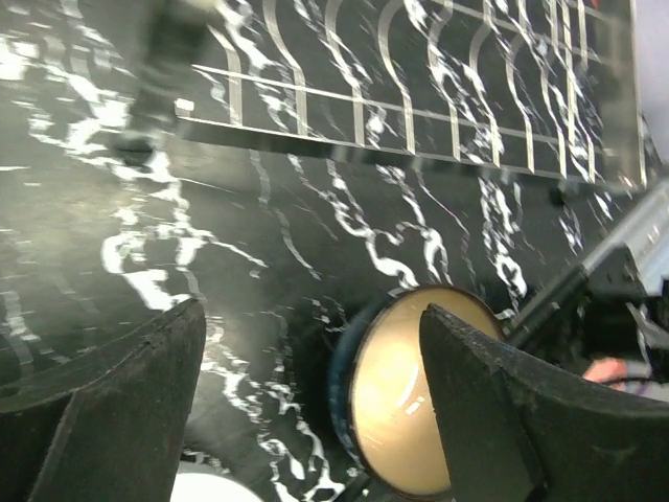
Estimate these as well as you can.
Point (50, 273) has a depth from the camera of 22.4 cm.
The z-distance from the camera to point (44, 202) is 22.5 cm.
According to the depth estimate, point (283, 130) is 29.6 cm from the camera.
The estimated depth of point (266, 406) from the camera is 27.8 cm.
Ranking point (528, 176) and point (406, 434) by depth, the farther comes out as point (528, 176).
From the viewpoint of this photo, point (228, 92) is 27.8 cm away.
